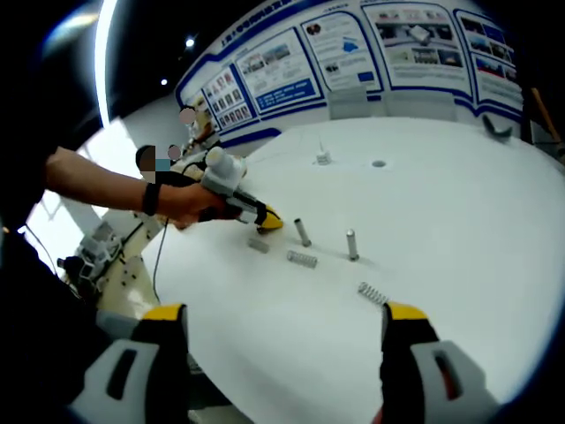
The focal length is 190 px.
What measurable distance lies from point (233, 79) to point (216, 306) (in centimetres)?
320.8

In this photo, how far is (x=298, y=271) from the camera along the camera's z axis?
0.957ft

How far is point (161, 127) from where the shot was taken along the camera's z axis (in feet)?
10.90

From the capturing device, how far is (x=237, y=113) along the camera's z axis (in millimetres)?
2830

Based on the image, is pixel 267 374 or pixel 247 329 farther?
pixel 247 329

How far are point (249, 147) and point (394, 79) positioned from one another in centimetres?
276.5

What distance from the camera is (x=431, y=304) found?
6.48 inches

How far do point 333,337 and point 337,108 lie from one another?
2032mm

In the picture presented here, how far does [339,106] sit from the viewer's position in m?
1.64

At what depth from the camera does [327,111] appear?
2.02 metres

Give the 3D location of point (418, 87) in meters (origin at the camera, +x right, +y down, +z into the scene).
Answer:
(1.334, -1.329, 1.139)

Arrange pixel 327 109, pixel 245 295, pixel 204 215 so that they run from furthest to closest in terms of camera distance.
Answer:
pixel 327 109, pixel 204 215, pixel 245 295

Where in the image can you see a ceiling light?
(101, 53)

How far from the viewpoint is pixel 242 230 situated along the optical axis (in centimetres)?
43.7

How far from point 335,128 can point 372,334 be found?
2.961 ft

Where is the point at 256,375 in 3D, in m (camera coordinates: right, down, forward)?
(-0.038, 0.204, 0.175)

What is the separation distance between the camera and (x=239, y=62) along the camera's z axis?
1985 mm

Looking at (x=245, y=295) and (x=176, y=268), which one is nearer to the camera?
(x=245, y=295)
